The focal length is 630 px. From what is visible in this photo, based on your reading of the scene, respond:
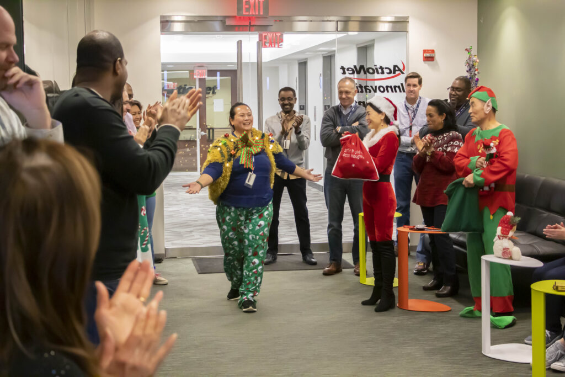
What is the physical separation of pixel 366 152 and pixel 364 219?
54 centimetres

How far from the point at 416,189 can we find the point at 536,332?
247cm

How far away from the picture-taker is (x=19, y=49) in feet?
9.96

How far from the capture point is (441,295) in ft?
17.6

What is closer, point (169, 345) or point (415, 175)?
point (169, 345)

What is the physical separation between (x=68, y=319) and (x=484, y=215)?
4.08 meters

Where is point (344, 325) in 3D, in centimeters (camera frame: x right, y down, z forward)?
(45, 101, 463)

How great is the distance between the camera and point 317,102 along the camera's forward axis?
7.37m

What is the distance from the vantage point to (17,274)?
2.98ft

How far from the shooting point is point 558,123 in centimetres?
578

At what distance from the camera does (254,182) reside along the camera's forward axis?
498 centimetres

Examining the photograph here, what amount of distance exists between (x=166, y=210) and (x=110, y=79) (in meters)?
5.19

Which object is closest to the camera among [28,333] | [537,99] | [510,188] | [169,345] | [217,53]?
[28,333]

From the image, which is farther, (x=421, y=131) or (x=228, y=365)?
(x=421, y=131)

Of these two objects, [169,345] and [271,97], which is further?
[271,97]

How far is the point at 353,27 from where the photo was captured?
7219 mm

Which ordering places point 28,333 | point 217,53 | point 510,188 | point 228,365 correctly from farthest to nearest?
point 217,53 > point 510,188 > point 228,365 > point 28,333

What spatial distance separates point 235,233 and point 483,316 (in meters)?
2.01

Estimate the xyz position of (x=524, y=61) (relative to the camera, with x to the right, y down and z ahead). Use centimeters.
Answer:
(243, -127, 632)

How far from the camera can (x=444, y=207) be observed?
18.0 ft

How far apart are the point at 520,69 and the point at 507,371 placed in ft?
12.3

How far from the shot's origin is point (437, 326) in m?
4.57

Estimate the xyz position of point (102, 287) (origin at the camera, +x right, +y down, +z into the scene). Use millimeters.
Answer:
(-313, 173, 1097)
